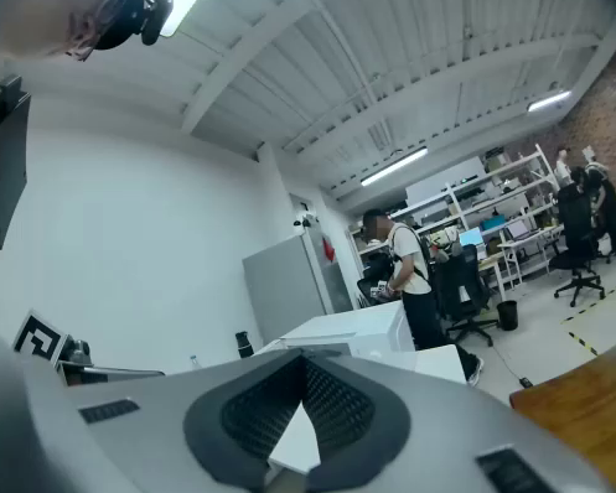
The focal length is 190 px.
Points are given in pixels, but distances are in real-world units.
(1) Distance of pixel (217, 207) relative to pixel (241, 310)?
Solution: 85.2 cm
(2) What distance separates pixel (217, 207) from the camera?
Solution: 144.5 cm
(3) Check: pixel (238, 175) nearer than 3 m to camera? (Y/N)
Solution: Y
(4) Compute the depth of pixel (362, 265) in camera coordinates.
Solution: 367.2 cm
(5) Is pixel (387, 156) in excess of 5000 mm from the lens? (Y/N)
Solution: N
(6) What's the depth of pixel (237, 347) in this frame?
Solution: 111.6 cm
